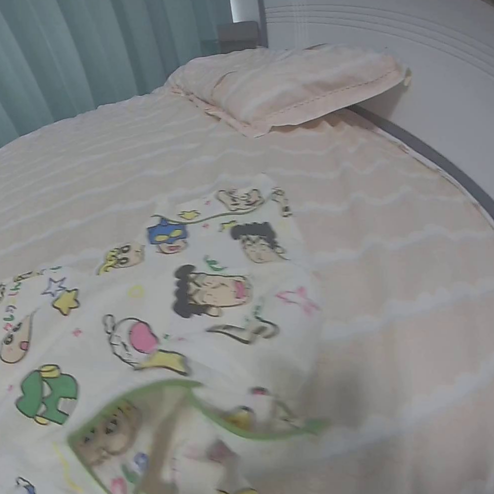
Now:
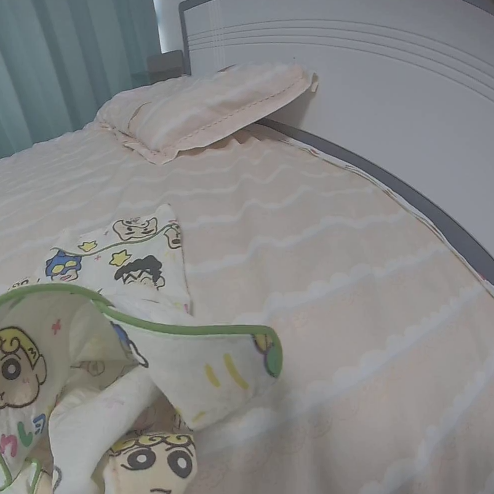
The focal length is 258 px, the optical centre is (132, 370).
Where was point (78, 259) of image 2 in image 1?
[183, 227]
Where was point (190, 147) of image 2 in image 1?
[283, 124]
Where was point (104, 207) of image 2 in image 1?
[201, 176]
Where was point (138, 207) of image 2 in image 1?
[239, 180]
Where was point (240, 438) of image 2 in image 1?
[357, 443]
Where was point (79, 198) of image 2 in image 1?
[168, 163]
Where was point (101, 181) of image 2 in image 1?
[190, 148]
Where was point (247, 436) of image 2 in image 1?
[363, 441]
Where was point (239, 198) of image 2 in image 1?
[343, 188]
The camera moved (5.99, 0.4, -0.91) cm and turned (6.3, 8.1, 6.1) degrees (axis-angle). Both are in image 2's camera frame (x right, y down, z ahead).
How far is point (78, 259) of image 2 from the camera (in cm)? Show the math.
Same point in image 1: (183, 227)
Lens distortion: too large to triangulate
Depth ~ 25.7 cm
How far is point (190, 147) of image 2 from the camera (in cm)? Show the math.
Same point in image 1: (283, 124)
Lens distortion: too large to triangulate
Depth ~ 39.1 cm
